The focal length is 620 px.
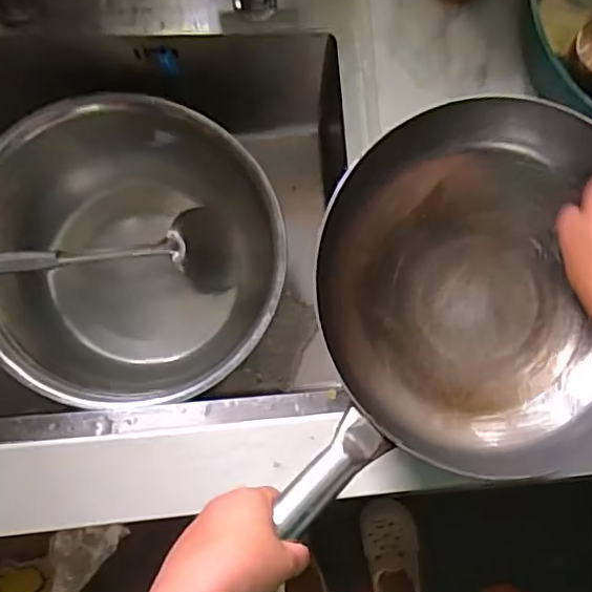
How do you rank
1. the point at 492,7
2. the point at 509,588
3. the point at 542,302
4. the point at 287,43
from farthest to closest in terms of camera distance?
the point at 509,588 > the point at 287,43 > the point at 492,7 > the point at 542,302

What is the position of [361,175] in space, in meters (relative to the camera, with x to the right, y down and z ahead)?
(0.063, -0.103, 0.577)

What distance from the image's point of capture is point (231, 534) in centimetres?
40.4

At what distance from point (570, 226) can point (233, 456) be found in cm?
37.2

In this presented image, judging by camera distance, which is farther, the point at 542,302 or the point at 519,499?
the point at 519,499

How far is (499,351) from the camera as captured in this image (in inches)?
23.06

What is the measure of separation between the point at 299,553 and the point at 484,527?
1.09m

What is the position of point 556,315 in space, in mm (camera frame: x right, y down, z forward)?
(257, 20, 584)

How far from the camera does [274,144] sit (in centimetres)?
84.8

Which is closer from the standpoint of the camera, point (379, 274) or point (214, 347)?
point (379, 274)

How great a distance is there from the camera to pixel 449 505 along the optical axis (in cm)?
139.1

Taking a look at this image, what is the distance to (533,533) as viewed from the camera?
4.335 feet

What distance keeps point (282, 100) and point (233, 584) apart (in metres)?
0.64

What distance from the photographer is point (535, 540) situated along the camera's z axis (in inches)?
51.93

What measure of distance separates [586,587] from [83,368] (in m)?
1.18

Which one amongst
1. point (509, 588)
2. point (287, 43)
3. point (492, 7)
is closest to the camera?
point (492, 7)

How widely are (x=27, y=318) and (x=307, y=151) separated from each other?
15.13 inches

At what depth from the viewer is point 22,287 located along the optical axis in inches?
28.77

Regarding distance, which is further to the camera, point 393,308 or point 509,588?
point 509,588

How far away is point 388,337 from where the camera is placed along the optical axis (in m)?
0.57

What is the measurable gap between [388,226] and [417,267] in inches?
1.87

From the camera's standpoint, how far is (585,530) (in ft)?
4.20

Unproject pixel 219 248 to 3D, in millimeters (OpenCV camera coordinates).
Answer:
(-84, -50, 783)
